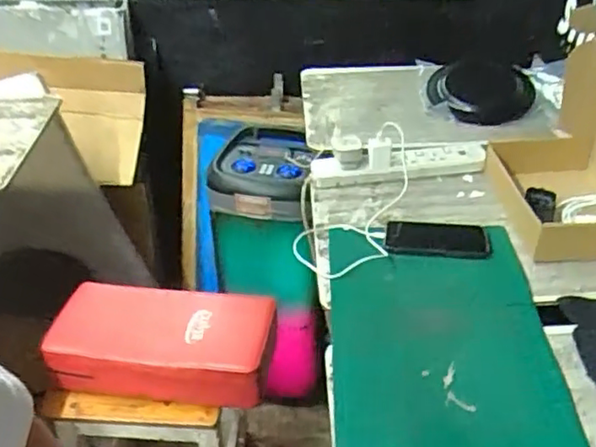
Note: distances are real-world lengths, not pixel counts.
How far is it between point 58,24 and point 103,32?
0.374 feet

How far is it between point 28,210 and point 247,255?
646 millimetres

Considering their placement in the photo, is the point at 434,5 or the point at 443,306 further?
the point at 434,5

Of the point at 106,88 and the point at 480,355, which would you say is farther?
the point at 106,88

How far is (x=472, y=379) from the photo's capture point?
0.820 metres

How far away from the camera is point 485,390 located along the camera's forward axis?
80.7cm

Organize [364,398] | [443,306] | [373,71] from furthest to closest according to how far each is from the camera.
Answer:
[373,71] > [443,306] > [364,398]

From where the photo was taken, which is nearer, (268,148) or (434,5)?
(268,148)

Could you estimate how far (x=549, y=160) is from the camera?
1.185 metres

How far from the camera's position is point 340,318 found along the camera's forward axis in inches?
36.21

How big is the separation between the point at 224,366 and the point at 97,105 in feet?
2.967

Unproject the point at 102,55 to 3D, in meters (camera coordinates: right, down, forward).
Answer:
(-0.506, -0.436, 1.657)

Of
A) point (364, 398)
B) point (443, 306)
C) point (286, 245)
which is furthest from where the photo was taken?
point (286, 245)

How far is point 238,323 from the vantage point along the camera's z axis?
1.181 meters

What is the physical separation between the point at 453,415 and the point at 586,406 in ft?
0.541

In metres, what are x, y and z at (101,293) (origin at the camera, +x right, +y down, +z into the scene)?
(-0.389, 0.140, 1.279)

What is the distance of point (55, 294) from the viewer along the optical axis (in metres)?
1.774

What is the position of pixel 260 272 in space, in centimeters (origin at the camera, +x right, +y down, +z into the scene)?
(-8.4, 11.2, 145.2)

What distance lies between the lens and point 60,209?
166.6 centimetres

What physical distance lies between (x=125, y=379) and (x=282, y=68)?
102.0cm

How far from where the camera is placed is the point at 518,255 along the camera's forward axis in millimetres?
1001

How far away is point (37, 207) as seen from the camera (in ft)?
5.480

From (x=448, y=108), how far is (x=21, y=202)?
3.610ft
